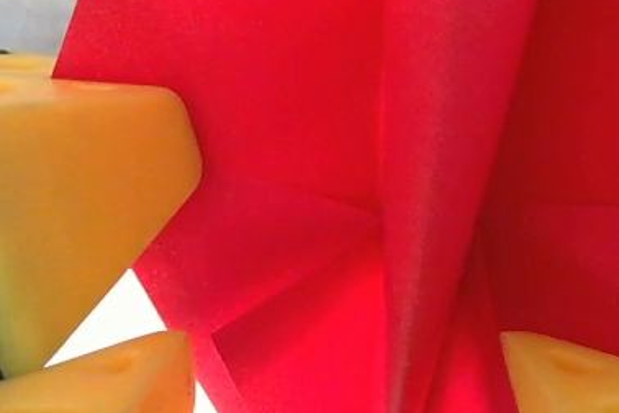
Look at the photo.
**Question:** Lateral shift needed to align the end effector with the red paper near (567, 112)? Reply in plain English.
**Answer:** 32 millimeters right or so.

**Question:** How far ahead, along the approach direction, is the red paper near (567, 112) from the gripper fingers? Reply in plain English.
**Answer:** 15 millimeters in the pointing direction.

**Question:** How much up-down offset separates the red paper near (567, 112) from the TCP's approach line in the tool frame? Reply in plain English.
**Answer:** You need 33 millimeters up.

